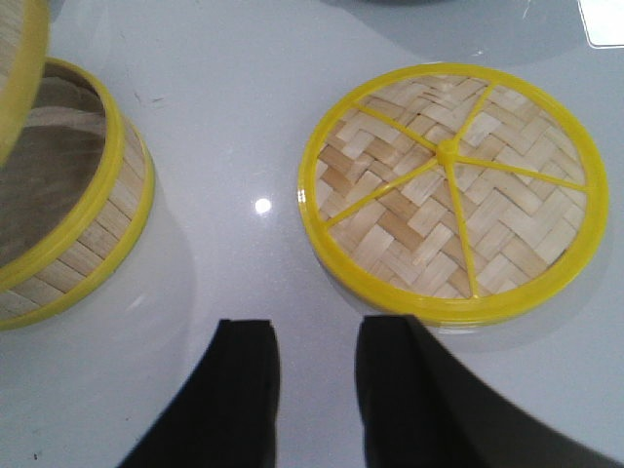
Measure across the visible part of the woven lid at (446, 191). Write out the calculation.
True span ≈ 21.6 cm
Edge pixels: (305, 153), (601, 234)
Apparent span = sqrt((601 - 305)^2 + (234 - 153)^2) = 307 px
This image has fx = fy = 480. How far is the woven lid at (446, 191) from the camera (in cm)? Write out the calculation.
Distance from the camera = focal length * true span / apparent span = 480 * 21.6 / 307 = 33.8 cm
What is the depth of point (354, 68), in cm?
44.7
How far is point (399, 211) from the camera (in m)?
0.34
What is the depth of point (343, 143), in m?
0.38
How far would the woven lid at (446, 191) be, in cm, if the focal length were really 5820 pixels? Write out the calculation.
Distance from the camera = focal length * true span / apparent span = 5820 * 21.6 / 307 = 409.5 cm
